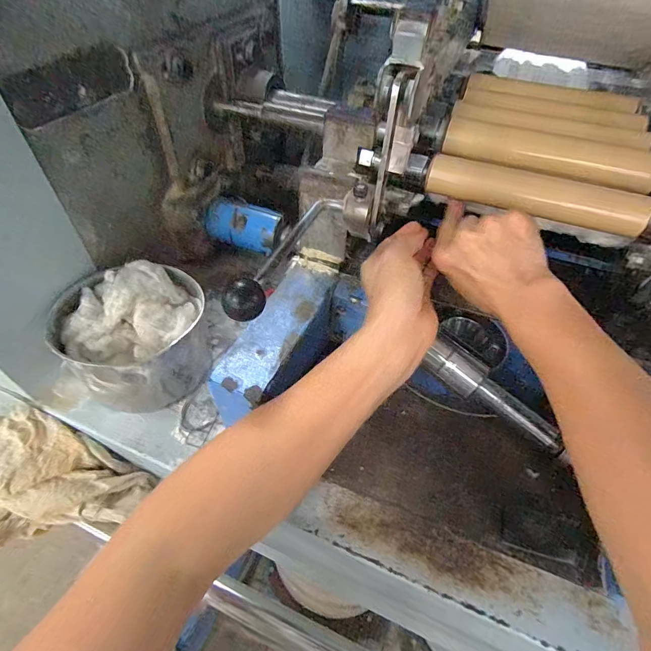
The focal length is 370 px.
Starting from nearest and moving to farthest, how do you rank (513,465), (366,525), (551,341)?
(551,341) < (366,525) < (513,465)

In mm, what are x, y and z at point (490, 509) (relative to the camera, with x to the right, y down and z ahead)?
(144, 161, 326)

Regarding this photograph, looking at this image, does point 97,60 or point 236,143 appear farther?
point 236,143

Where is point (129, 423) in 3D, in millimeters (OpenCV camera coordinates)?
(-189, 94, 361)

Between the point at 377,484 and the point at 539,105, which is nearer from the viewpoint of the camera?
the point at 377,484

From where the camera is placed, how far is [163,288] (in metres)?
0.367

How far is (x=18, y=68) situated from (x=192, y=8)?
0.745 feet

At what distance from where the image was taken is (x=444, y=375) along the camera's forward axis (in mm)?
371

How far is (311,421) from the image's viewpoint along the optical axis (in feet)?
0.825

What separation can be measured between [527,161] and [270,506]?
35.7 centimetres

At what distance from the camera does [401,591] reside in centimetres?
41.3

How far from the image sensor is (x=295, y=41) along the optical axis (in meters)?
0.618

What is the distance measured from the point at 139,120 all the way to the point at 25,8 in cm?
12.1

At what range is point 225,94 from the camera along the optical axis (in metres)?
0.475

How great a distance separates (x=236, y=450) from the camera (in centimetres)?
25.0

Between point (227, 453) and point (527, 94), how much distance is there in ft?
1.570

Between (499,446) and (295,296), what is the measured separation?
0.245 meters

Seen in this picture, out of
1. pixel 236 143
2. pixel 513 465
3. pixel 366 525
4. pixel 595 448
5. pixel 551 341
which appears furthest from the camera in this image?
pixel 236 143

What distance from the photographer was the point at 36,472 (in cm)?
35.9

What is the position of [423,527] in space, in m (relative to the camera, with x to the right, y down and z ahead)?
(0.082, 0.169, 0.313)

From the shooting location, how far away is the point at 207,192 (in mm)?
483

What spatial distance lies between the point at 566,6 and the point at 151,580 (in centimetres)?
56.8

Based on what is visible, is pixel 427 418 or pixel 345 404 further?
pixel 427 418
